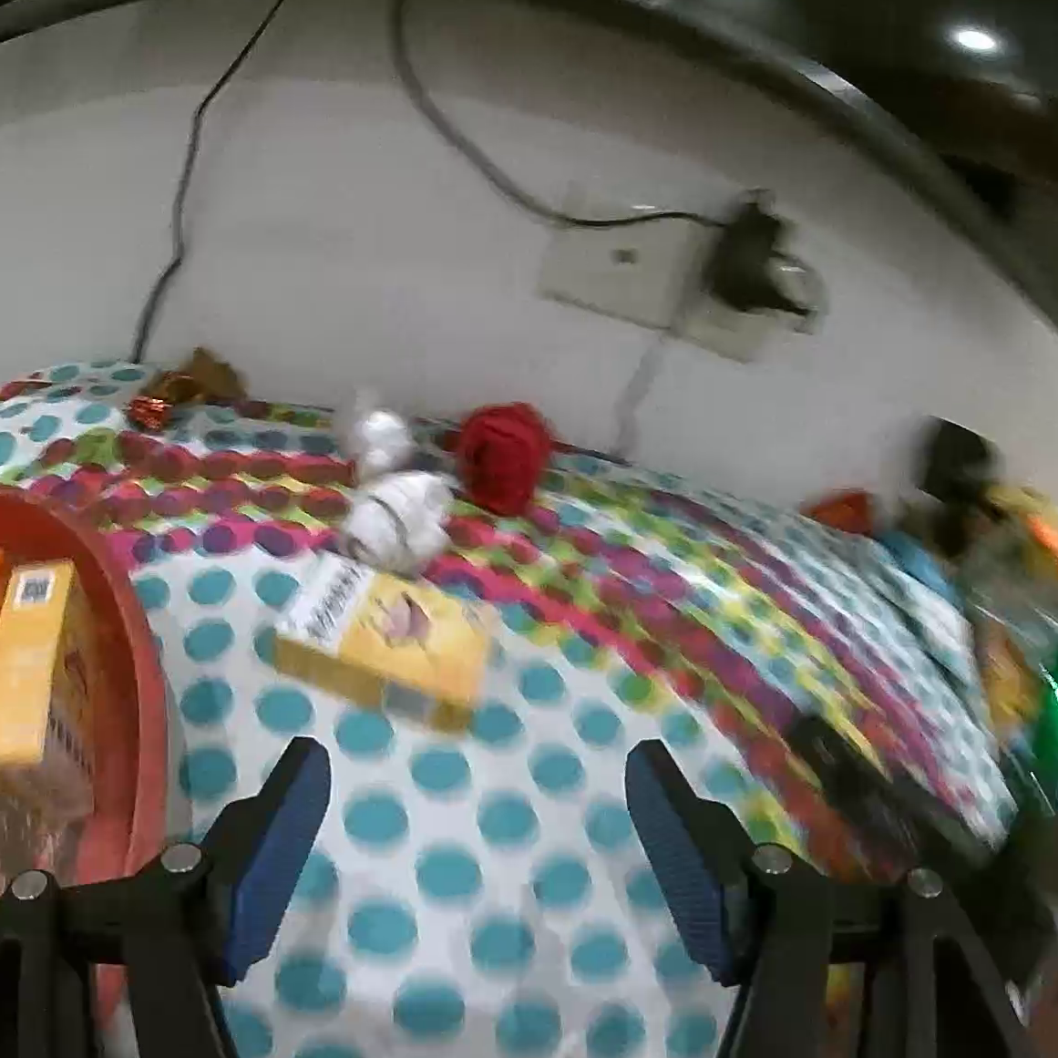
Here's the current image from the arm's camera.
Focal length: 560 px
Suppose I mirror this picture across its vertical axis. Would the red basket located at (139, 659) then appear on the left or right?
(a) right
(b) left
a
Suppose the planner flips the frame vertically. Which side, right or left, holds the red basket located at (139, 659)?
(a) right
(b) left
b
